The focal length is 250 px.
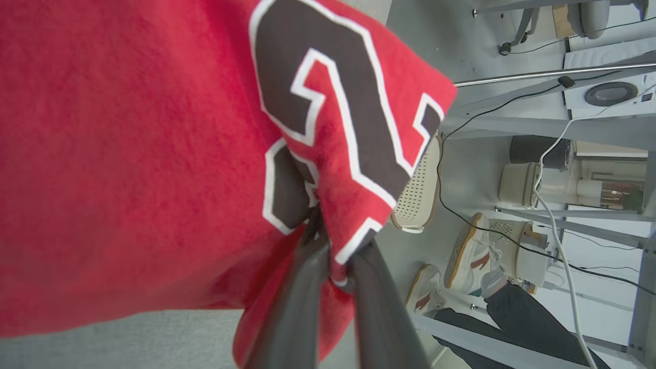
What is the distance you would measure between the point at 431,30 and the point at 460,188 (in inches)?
30.03

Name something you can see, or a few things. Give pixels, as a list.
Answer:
- garment [127,154]

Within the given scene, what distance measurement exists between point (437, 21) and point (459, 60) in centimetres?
25.0

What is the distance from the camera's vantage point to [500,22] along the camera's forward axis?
1448 mm

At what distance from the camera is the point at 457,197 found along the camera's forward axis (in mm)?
1286

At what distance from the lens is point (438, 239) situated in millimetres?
1208

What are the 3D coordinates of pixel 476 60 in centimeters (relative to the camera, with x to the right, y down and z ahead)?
(80.2, -65.4, 131.3)

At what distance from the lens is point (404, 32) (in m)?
0.931

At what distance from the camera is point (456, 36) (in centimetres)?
115.8

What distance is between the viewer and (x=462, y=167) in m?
1.280

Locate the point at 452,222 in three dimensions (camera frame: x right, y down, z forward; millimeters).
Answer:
(646, 199, 1283)

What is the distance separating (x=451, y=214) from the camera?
1267 mm

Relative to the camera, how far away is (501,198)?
1.595m
